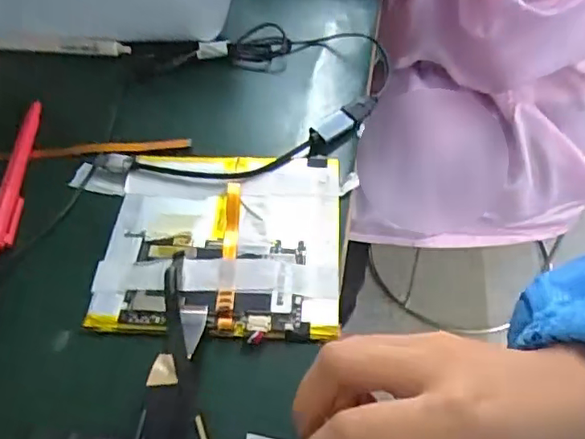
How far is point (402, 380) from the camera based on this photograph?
0.21 metres

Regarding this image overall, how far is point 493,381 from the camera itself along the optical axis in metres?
0.21

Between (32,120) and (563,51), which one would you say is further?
(563,51)

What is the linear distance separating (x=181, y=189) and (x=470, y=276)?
98.4 cm

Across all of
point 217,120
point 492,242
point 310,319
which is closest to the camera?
point 310,319

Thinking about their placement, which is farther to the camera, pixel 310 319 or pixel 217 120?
pixel 217 120

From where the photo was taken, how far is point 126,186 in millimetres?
352

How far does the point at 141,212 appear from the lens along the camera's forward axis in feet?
1.11

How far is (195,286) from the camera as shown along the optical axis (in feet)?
0.99

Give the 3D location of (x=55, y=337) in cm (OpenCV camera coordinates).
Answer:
(-11.9, 5.9, 28.9)

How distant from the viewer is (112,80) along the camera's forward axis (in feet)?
1.48

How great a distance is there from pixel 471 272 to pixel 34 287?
1.04 meters

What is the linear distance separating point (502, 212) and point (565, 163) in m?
0.10

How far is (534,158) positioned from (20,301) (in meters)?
0.61

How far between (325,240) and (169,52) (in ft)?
0.69

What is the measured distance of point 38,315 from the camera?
0.963 feet

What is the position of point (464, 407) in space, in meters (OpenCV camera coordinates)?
(0.060, 0.065, 0.200)

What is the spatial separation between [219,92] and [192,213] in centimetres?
13.4

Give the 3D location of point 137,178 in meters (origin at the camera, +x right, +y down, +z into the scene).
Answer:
(-0.095, -0.025, 0.354)

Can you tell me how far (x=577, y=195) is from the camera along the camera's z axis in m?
0.83

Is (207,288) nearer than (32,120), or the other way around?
(207,288)

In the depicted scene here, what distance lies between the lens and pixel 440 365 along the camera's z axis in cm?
21.6

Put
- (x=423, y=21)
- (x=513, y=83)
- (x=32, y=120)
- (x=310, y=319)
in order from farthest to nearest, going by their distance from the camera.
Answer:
(x=513, y=83), (x=423, y=21), (x=32, y=120), (x=310, y=319)
